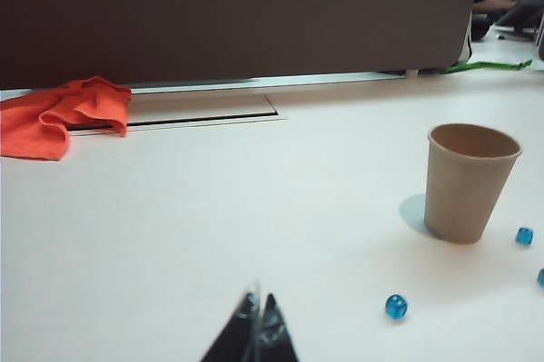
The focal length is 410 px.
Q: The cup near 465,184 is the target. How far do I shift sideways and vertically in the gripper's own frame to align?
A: right 143 mm / down 112 mm
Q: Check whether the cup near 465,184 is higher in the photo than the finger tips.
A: yes
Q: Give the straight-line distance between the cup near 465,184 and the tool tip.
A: 283 mm
